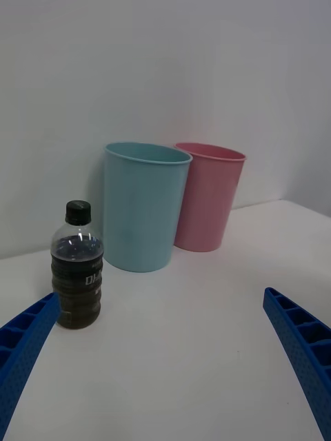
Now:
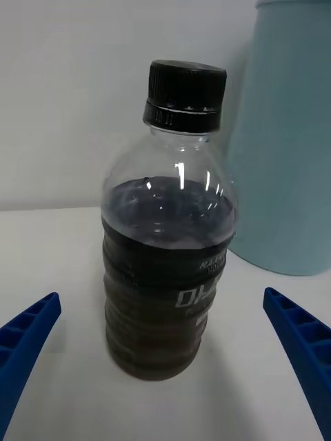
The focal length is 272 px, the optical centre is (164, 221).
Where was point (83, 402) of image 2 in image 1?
[50, 342]
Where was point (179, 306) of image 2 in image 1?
[87, 284]
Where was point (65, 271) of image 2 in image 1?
[18, 295]
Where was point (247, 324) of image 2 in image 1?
[123, 297]
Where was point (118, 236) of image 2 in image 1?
[61, 261]
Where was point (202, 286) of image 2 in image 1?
[94, 274]
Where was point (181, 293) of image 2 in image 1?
[87, 278]
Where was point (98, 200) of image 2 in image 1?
[24, 251]
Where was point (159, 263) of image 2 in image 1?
[77, 267]
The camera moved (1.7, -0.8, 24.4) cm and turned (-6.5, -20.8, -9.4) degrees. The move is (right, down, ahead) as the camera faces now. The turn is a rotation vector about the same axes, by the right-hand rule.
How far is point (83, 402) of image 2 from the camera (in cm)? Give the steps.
Match in image 1: (50, 342)
Lens distortion: small
Without the rotation = (50, 342) rotated by (6.5, 20.8, 9.4) degrees = (143, 288)
Shift in y = 288 − 402 = -114 px
Pixels from centre = 288 − 221 = 67 px
Depth = (focal length × move down − pixels from centre × move ahead) ÷ shift = (272 × (-0.8) − 67 × 24.4) ÷ (-114) = (-217.6 − 1634.8) ÷ (-114) = -1852.4 ÷ (-114) = 16.2 cm
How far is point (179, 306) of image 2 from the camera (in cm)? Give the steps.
Match in image 1: (87, 284)
Lens distortion: small
Without the rotation = (87, 284) rotated by (6.5, 20.8, 9.4) degrees = (182, 246)
Shift in y = 246 − 306 = -60 px
Pixels from centre = 246 − 221 = 25 px
Depth = (focal length × move down − pixels from centre × move ahead) ÷ shift = (272 × (-0.8) − 25 × 24.4) ÷ (-60) = (-217.6 − 610) ÷ (-60) = -827.6 ÷ (-60) = 13.8 cm
